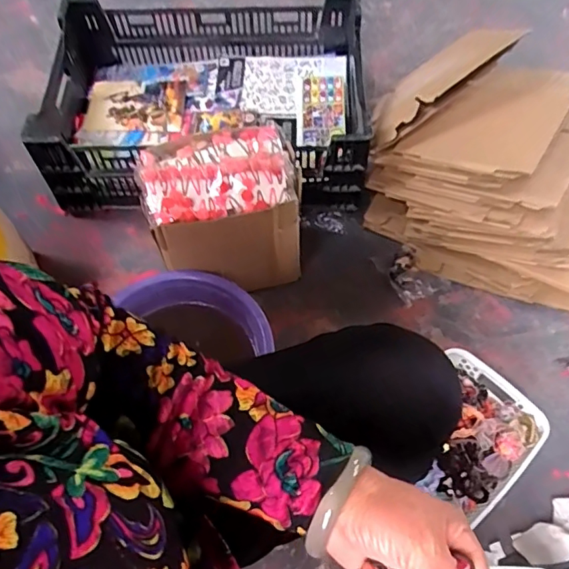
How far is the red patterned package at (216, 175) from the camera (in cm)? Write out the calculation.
Opposite edges: (140, 193), (295, 161)
Actual size ≈ 24.1 cm
Size in pixels = √((295 − 140)² + (193 − 161)²) = 158 px
Focal length ≈ 520 px
Distance from the camera = focal length × actual size ÷ size in pixels = 520 × 24.1 ÷ 158 = 79.3 cm
